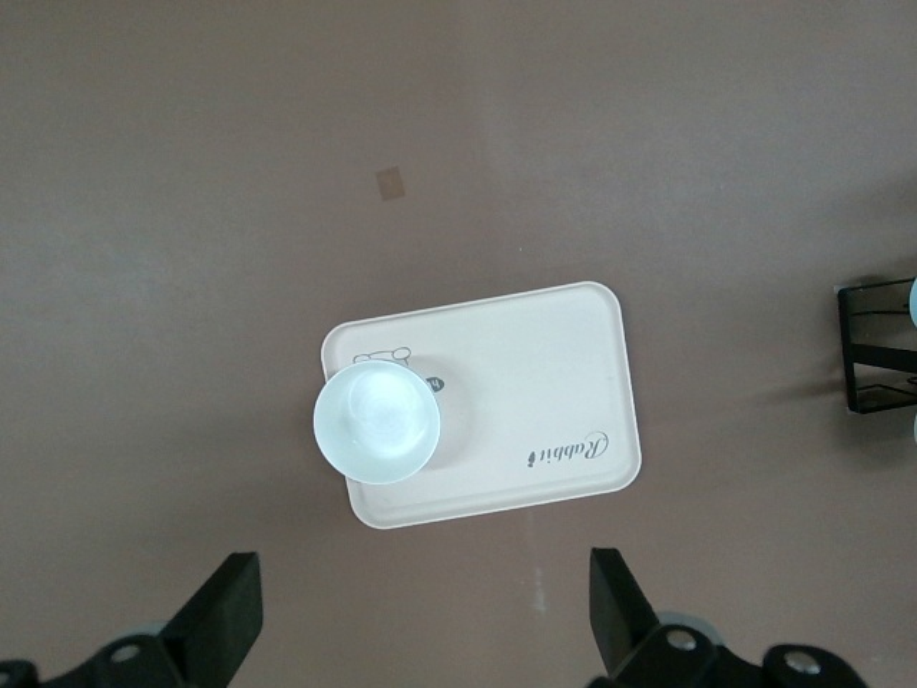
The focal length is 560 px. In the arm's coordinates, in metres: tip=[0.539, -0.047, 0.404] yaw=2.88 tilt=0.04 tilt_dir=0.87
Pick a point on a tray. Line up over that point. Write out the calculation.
Tray: at (526, 371)
Going straight down, the gripper lands at: (460, 360)
Offset right in the picture ≈ 0.067 m
Offset up in the picture ≈ -0.012 m
Picture right, in the arm's axes = (cos(yaw), sin(yaw)) = (cos(2.88), sin(2.88)) = (-0.966, 0.259)
Picture up, in the arm's axes = (-sin(yaw), cos(yaw)) = (-0.259, -0.966)
Move = offset right * picture right + offset up * picture up = 0.067 * (-0.966, 0.259) + (-0.012) * (-0.259, -0.966) = (-0.062, 0.029) m
Target = tip + move = (0.539, -0.047) + (-0.062, 0.029) = (0.477, -0.018) m
Length of the move = sqrt((-0.062)^2 + 0.029^2) = 0.068 m
Lined up already (within 0.02 m)? 0.068 >= 0.02, so no
